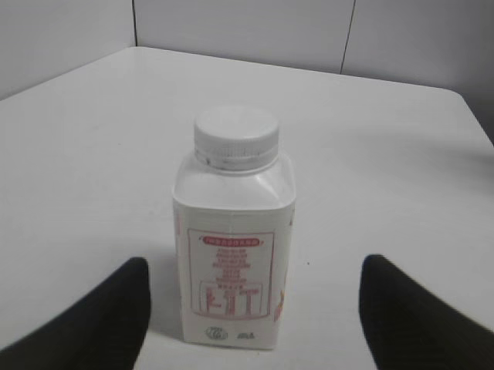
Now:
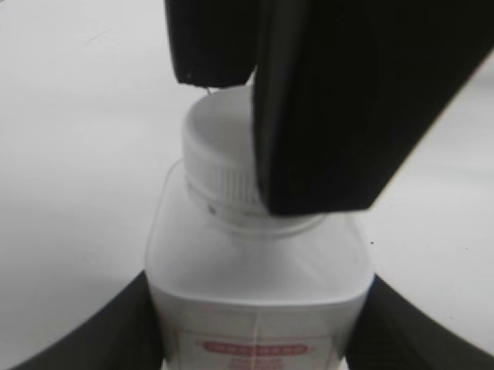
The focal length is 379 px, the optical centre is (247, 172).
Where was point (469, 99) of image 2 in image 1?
[454, 212]
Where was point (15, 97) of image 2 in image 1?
[4, 175]
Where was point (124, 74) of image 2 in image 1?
[112, 160]
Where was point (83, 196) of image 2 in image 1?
[23, 279]
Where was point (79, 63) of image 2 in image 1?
[75, 147]
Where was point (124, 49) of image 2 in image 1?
[121, 137]
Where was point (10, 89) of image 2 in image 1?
[3, 166]
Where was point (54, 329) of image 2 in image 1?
out of view
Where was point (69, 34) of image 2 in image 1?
[77, 120]
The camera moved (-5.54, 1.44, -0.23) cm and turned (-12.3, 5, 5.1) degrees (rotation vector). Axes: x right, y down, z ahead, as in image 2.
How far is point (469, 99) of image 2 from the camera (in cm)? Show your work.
Match in image 1: (454, 212)
Lens distortion: small
Corrected for the turn = (454, 212) rotated by (12.3, -5, -5.1) degrees = (413, 114)
Parallax in x = 413 - 469 = -56 px
Pixels from centre = 413 - 247 = 166 px
Depth = (focal length * move right - pixels from centre * move ahead) / parallax = (379 * (-5.54) - 166 * (-0.23)) / (-56) = (-2099.66 - (-38.18)) / (-56) = -2061.48 / (-56) = 36.8 cm
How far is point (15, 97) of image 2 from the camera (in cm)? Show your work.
Match in image 1: (4, 175)
Lens distortion: small
Corrected for the turn = (4, 175) rotated by (12.3, -5, -5.1) degrees = (-52, 115)
Parallax in x = -52 - 15 = -67 px
Pixels from centre = -52 - 247 = -299 px
Depth = (focal length * move right - pixels from centre * move ahead) / parallax = (379 * (-5.54) - (-299) * (-0.23)) / (-67) = (-2099.66 - 68.77) / (-67) = -2168.43 / (-67) = 32.4 cm
